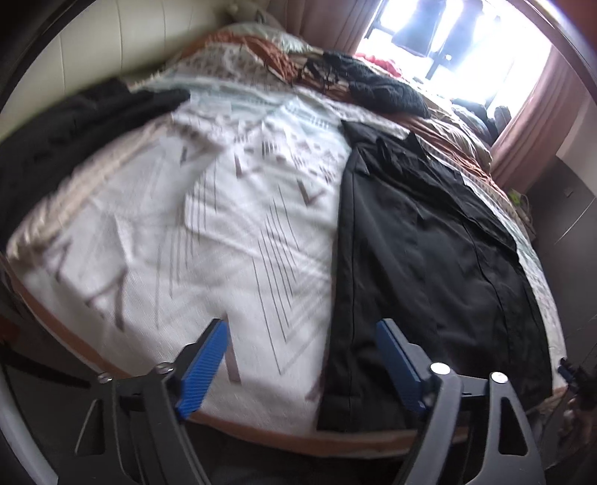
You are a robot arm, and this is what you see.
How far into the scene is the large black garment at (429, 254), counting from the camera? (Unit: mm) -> 255 millimetres
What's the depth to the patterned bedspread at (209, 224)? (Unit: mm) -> 180 millimetres
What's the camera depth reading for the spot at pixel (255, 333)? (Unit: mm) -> 141 millimetres
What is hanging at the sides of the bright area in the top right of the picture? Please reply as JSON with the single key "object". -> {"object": "curtains"}
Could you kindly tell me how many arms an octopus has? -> Eight arms
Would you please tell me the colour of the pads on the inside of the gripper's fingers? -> Blue
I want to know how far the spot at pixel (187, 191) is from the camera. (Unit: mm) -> 196 millimetres
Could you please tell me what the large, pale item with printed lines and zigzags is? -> It is a patterned bedspread covering a bed.
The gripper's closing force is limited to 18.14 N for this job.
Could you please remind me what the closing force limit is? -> 18.14 N
